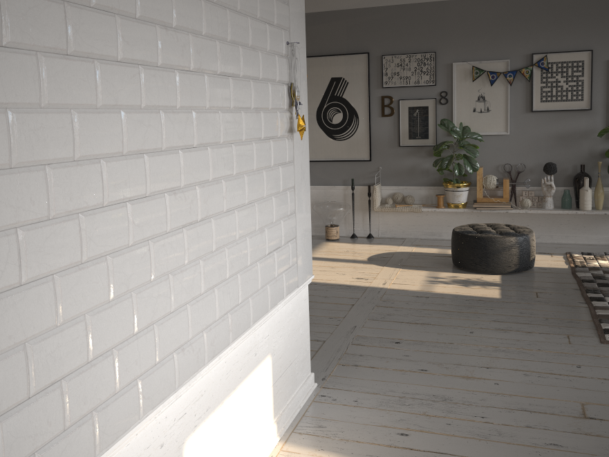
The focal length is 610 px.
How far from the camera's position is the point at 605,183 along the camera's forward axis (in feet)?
20.8

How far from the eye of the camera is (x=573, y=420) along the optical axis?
2.86 m

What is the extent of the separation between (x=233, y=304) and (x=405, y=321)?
7.32 ft

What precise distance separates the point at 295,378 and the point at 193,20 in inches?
71.4

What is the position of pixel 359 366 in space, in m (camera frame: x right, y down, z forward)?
(0.31, 0.77, 3.52)

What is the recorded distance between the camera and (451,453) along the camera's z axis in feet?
8.58

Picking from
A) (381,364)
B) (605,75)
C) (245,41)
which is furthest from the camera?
(605,75)

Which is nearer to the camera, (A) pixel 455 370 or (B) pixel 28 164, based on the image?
(B) pixel 28 164

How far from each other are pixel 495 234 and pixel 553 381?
7.47 ft

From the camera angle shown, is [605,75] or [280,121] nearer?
[280,121]

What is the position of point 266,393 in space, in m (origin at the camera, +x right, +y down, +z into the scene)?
(-0.16, 0.69, 2.65)

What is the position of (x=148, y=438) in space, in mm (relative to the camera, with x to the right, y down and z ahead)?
(-443, 593, 1778)

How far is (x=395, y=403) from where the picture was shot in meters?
3.07

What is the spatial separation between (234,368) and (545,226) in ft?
16.9

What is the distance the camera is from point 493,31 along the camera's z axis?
6.38 metres

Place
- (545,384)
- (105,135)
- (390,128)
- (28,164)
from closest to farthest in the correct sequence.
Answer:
(28,164) → (105,135) → (545,384) → (390,128)

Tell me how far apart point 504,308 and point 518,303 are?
0.56 ft

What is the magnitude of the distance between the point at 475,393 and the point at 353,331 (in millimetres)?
1074

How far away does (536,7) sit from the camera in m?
6.22

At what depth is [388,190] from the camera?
23.1ft

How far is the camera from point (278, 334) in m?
2.78

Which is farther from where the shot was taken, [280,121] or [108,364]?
[280,121]

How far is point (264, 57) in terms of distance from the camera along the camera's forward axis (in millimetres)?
2444
